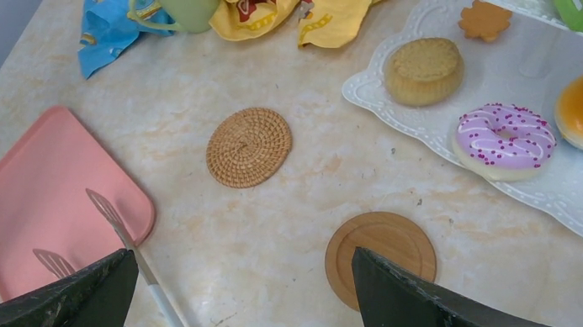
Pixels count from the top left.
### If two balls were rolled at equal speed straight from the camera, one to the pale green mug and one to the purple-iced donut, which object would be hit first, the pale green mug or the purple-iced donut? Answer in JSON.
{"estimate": "the purple-iced donut"}

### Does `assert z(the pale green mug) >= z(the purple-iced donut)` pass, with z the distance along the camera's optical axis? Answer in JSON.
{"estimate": "yes"}

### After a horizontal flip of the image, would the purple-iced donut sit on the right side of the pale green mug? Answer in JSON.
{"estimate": "no"}

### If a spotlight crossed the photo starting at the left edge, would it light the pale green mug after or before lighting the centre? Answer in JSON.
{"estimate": "before"}

